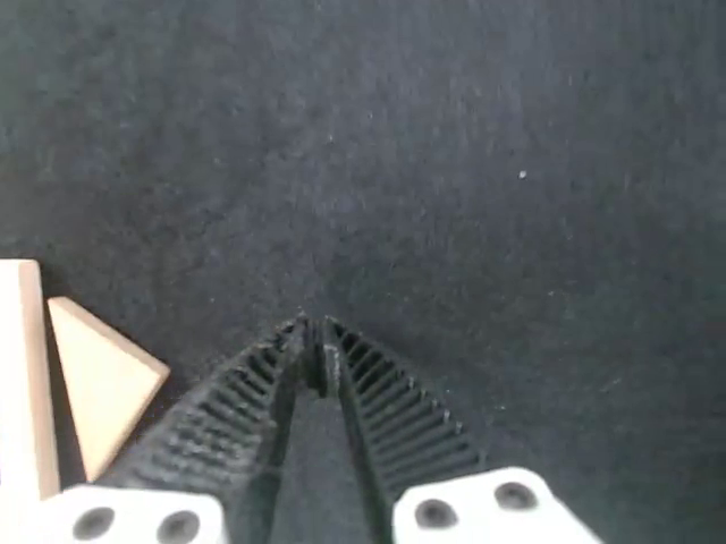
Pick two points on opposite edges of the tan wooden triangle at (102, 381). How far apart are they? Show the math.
Real size: about 2.6 cm
Endpoints: (67, 390), (167, 367)
Apparent size = sqrt((167 - 67)^2 + (390 - 367)^2) = 103 px
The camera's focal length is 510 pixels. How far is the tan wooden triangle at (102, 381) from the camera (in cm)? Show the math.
Depth = focal length * real size / apparent size = 510 * 2.6 / 103 = 12.9 cm
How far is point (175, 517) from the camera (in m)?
0.073
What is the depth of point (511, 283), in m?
0.136
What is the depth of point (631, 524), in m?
0.140
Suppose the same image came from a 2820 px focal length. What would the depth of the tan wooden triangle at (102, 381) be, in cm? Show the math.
Depth = focal length * real size / apparent size = 2820 * 2.6 / 103 = 71.2 cm
